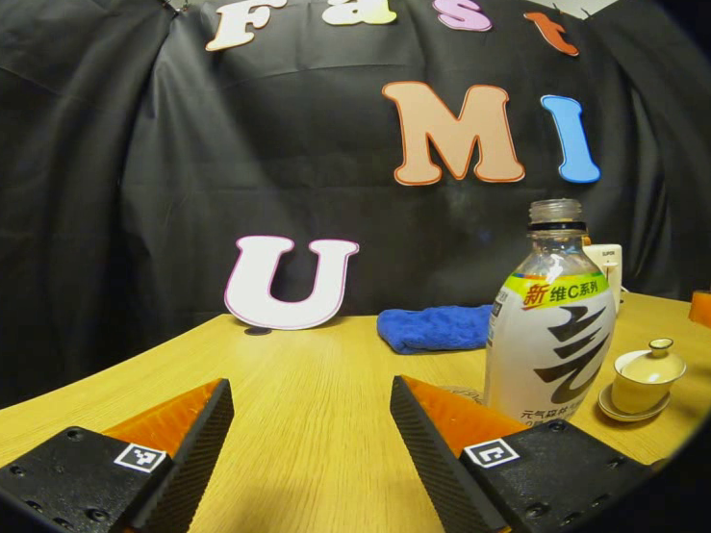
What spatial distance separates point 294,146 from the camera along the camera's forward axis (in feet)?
2.295

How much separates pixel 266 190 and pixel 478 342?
60.3 cm

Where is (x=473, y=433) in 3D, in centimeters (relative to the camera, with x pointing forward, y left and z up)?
(9.2, -4.6, -7.0)

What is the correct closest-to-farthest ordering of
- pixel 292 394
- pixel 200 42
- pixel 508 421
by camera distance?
pixel 508 421
pixel 292 394
pixel 200 42

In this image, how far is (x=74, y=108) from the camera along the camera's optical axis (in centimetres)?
38.0

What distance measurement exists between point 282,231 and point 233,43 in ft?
2.290

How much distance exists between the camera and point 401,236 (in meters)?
0.736

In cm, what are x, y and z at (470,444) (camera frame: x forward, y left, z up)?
(8.6, -4.3, -7.0)

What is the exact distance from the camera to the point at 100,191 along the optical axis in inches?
20.26

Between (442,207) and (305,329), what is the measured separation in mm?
457

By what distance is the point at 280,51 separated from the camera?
0.658 metres

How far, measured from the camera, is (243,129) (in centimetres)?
68.9

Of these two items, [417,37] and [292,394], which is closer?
[292,394]

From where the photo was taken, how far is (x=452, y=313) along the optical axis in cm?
61.0

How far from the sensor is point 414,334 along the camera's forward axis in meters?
0.500

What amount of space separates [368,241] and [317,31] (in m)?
0.733

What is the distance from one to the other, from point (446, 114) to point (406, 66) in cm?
20.5

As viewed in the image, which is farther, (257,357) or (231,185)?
(231,185)

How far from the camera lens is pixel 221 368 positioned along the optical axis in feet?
1.210

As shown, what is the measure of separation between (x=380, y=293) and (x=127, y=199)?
688 mm

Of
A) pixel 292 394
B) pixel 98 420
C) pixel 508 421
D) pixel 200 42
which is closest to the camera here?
pixel 508 421

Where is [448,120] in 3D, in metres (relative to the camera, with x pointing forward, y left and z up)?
(0.688, -0.256, 0.416)

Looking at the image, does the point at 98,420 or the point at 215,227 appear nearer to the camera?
the point at 98,420
